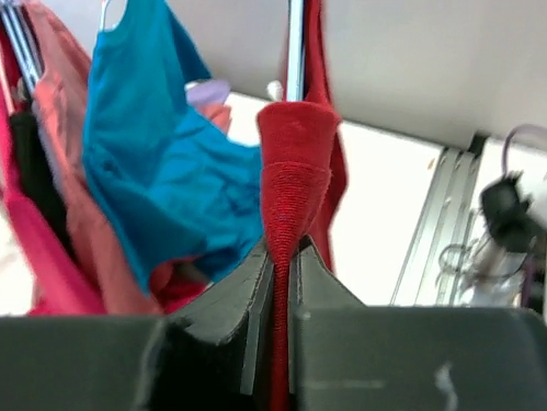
How far is the point at (330,12) from me, looking through this camera (cm)?
78.9cm
How far is the point at (38,196) from me, looking through this camera (cm)?
42.2cm
How far is the point at (445,54) from me, looking through this camera (cm)?
74.6cm
How far is the point at (365,141) from me, looking through this camera (cm)?
85.1cm
